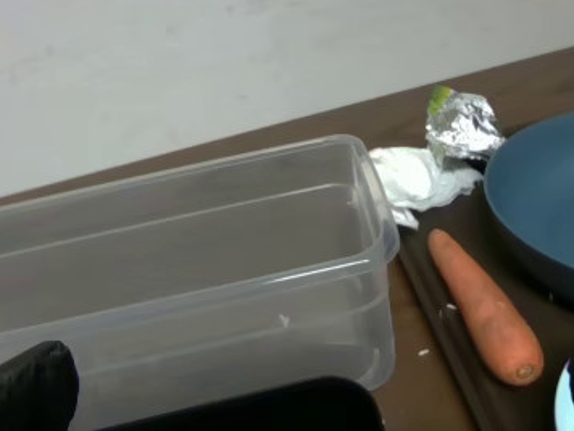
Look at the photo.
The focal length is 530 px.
<question>The carrot: how wide (centimetres)?</question>
<answer>2.6</answer>
